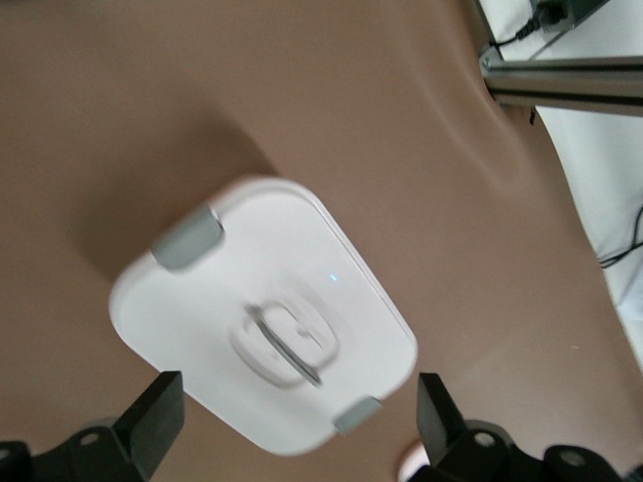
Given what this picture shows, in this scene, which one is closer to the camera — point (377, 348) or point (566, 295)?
point (377, 348)

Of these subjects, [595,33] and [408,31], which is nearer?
[408,31]

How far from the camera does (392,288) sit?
63.6cm

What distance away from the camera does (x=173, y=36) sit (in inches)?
16.96

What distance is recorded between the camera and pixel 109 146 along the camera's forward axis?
0.453 meters

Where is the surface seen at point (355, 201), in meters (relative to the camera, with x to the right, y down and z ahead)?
(0.048, -0.056, 0.561)

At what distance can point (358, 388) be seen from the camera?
484mm

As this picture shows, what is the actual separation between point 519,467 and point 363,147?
0.472m

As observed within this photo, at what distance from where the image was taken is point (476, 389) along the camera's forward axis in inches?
30.92

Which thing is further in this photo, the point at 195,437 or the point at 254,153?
the point at 195,437

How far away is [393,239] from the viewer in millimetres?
601

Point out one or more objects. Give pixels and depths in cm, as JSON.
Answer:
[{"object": "box", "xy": [263, 314], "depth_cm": 41.2}]

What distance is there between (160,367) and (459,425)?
36.2cm

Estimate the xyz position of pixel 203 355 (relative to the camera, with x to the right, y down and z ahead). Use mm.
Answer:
(-122, 119, 411)

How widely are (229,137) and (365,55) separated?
19.7cm

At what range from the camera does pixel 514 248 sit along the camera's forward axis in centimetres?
67.4

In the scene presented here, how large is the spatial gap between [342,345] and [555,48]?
50.3 centimetres

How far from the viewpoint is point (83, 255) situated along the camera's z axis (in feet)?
1.607
